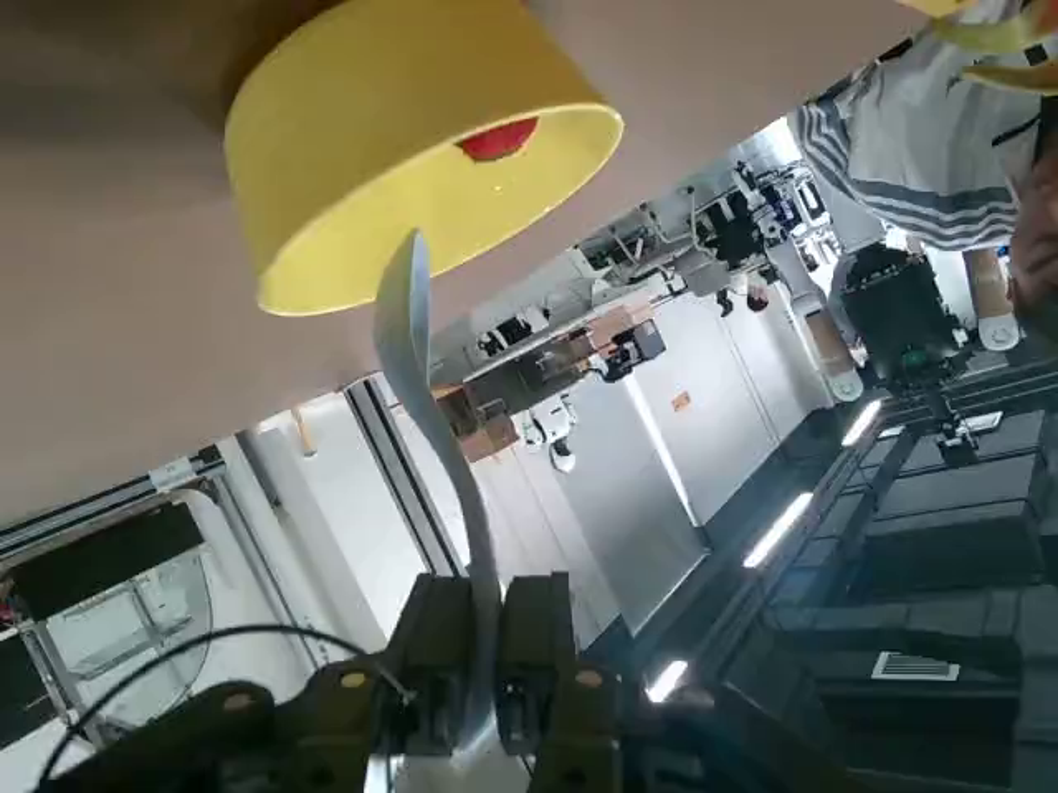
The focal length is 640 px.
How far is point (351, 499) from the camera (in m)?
3.821
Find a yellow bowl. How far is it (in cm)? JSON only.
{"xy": [347, 124], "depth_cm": 14.0}
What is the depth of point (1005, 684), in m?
3.533
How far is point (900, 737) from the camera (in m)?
3.585
